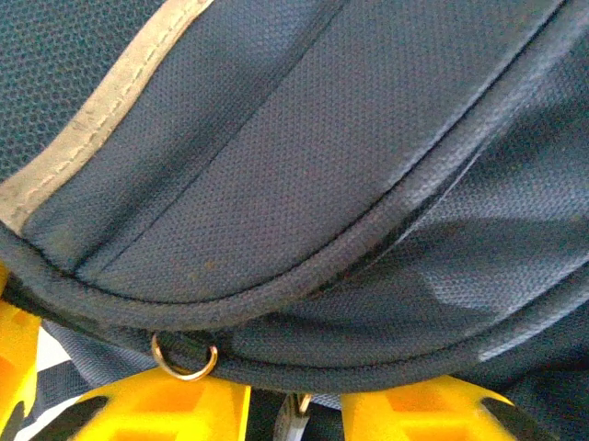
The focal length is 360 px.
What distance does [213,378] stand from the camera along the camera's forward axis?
0.231 ft

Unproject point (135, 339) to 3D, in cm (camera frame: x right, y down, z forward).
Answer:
(-3.1, 2.3, 7.1)

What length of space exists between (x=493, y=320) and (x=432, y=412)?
0.023 meters

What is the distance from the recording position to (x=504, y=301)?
71mm

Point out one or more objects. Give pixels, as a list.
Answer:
- brass ring (185, 355)

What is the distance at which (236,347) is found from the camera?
6.8 cm

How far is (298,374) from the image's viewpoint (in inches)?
2.66

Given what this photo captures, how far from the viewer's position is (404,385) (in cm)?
6.9

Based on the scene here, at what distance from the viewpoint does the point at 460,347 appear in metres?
0.068

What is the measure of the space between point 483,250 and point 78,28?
3.50 inches

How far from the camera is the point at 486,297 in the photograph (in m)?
0.072

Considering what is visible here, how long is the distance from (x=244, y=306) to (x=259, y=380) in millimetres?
16

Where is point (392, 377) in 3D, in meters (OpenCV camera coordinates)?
(0.018, 0.028, 0.065)

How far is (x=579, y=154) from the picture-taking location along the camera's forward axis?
7.3cm
